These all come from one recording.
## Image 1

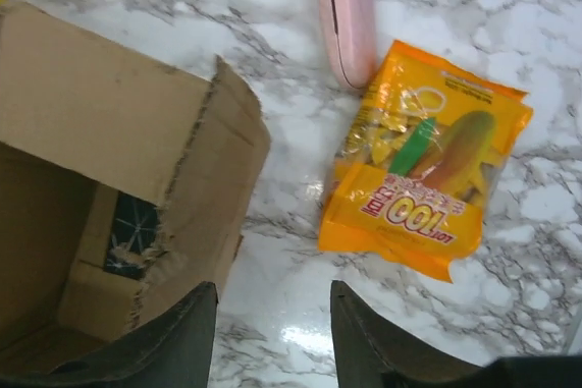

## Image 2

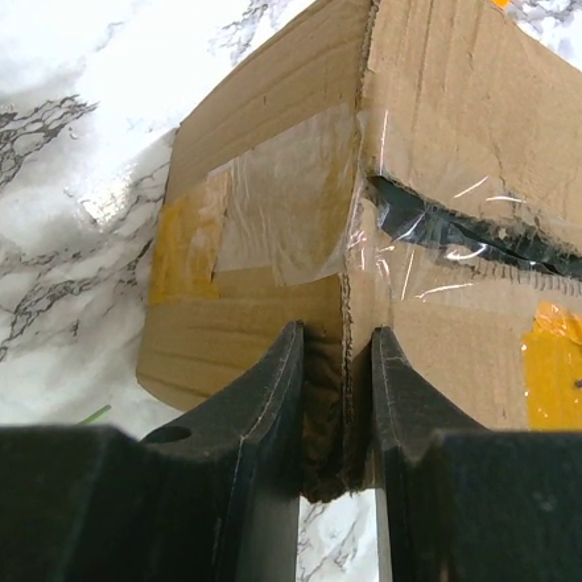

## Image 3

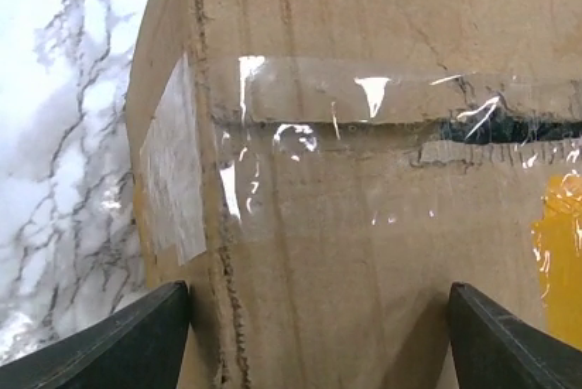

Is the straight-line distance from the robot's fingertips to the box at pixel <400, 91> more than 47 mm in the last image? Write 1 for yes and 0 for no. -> 1
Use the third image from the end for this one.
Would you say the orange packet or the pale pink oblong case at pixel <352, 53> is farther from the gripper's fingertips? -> the pale pink oblong case
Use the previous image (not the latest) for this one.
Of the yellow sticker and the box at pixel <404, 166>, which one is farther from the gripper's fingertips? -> the yellow sticker
